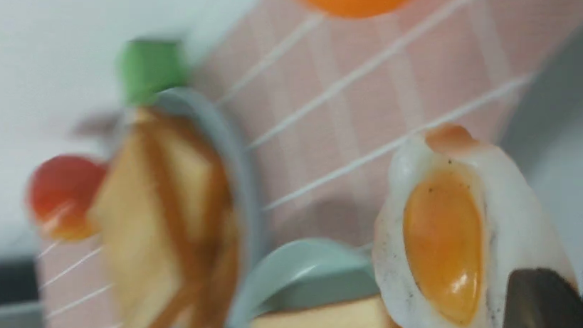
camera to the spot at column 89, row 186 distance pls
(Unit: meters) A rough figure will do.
0.56m
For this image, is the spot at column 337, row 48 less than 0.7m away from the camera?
Yes
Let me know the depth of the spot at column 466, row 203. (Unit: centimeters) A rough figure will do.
14cm
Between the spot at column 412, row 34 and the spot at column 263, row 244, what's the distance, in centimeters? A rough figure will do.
16cm
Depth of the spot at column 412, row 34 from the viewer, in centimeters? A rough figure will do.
27cm
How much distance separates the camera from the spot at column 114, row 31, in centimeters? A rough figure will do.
44cm
